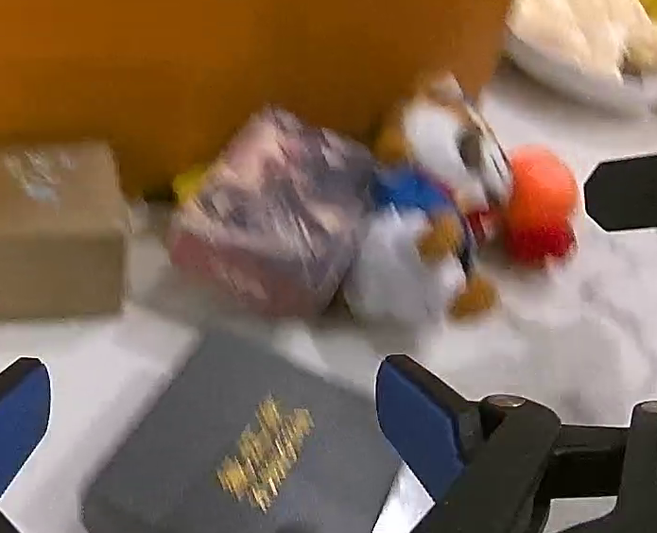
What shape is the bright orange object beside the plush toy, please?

It looks rounded, much like a ball.

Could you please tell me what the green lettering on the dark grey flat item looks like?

The lettering is gold, not green.

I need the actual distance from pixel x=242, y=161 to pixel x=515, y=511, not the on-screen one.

8.1 in

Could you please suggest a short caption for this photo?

Plush toy and boxes on a table

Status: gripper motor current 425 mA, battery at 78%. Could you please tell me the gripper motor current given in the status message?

The gripper motor current is 425 mA.

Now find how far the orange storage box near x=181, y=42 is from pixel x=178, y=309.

4.0 in

